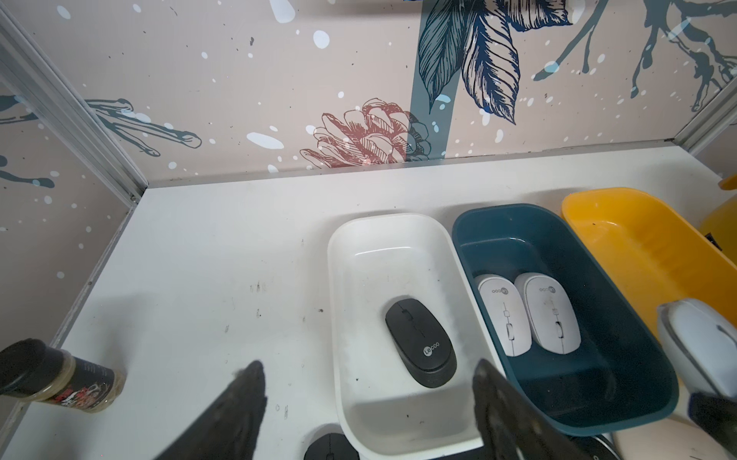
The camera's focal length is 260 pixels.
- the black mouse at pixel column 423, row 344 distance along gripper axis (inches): 5.6
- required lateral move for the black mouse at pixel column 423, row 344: right
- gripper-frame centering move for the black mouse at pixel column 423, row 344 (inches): right by 2.6, then down by 6.2
